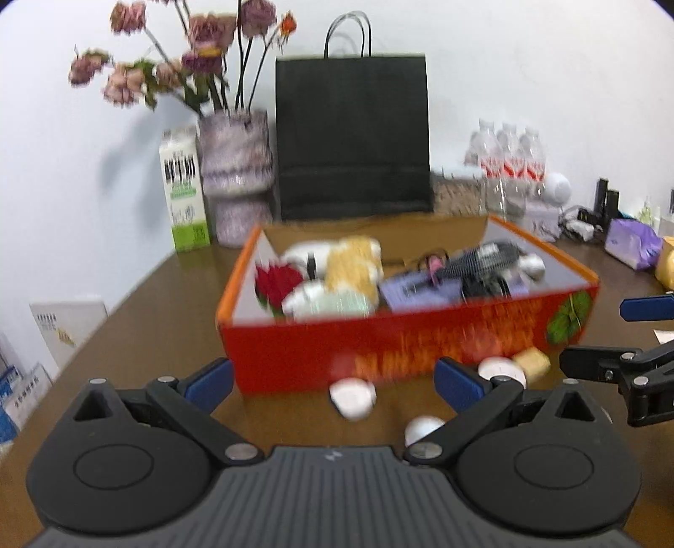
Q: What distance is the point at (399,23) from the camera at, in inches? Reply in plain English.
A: Relative to the camera, the point at (399,23) sits at a depth of 18.4 inches.
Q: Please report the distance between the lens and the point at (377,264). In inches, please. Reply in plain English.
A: The range from the camera to the point at (377,264) is 13.3 inches.
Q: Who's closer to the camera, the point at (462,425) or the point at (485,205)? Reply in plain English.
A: Of the point at (462,425) and the point at (485,205), nearest the camera position is the point at (462,425).
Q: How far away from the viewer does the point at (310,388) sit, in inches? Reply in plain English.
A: In camera coordinates, the point at (310,388) has a depth of 8.8 inches.
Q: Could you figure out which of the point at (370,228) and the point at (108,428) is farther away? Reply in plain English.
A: Between the point at (370,228) and the point at (108,428), the greater distance from the camera belongs to the point at (370,228).
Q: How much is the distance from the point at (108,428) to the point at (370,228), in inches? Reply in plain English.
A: The Euclidean distance from the point at (108,428) to the point at (370,228) measures 15.1 inches.
